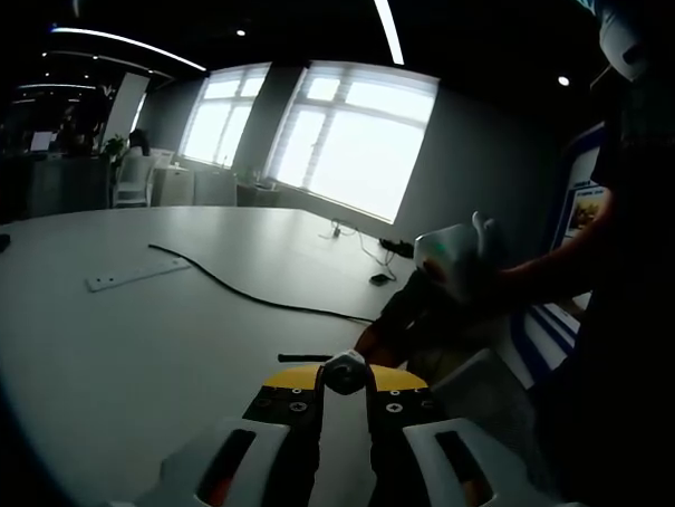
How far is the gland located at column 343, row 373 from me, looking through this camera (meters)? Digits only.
0.11
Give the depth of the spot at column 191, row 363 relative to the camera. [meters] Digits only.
0.27
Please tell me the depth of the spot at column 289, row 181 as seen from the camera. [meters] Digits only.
2.95
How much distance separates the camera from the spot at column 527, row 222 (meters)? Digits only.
1.78
